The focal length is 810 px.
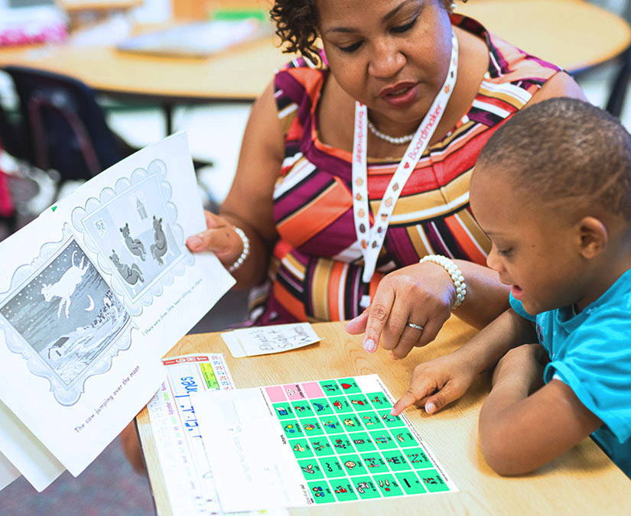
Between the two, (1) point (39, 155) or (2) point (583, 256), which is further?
(1) point (39, 155)

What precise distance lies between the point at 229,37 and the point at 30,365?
265 centimetres

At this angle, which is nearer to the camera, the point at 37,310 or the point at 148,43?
the point at 37,310

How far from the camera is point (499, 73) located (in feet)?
5.34

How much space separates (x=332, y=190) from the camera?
169cm

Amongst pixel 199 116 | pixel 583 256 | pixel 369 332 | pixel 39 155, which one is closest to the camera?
pixel 583 256

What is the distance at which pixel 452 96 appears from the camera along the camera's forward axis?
1620 millimetres

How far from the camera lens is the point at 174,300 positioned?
1330mm

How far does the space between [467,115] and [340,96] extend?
0.30m

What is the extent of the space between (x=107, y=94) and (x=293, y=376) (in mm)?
1930

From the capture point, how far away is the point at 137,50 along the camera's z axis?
10.9 ft

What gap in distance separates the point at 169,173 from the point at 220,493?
22.3 inches

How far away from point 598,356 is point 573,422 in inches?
3.5

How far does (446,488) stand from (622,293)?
1.11 feet

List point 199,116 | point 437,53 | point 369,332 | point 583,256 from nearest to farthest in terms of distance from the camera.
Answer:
1. point 583,256
2. point 369,332
3. point 437,53
4. point 199,116

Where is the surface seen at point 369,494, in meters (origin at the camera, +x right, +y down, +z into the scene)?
(0.07, 0.30, 1.01)

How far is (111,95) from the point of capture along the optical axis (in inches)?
115

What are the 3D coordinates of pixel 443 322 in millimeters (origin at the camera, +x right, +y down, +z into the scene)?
(210, 107, 1338)

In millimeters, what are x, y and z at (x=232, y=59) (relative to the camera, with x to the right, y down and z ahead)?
(-333, -802, 3281)

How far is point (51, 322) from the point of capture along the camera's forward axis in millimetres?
1076

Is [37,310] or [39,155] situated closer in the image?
[37,310]

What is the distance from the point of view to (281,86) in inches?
71.4

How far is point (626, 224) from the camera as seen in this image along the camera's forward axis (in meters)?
1.02
